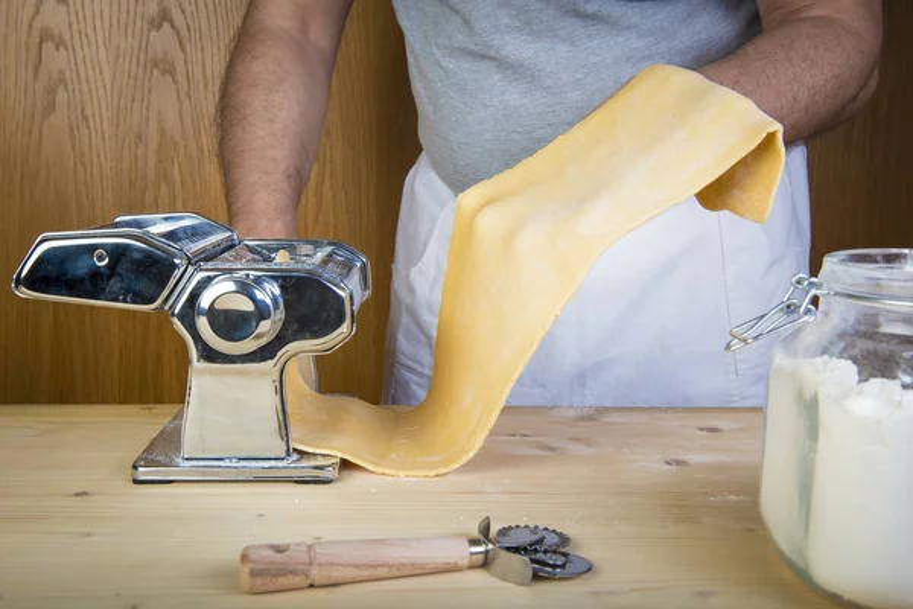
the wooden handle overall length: 12 centimeters
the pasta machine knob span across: 5 centimeters
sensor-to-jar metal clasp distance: 89 centimeters
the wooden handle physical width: 2 centimeters
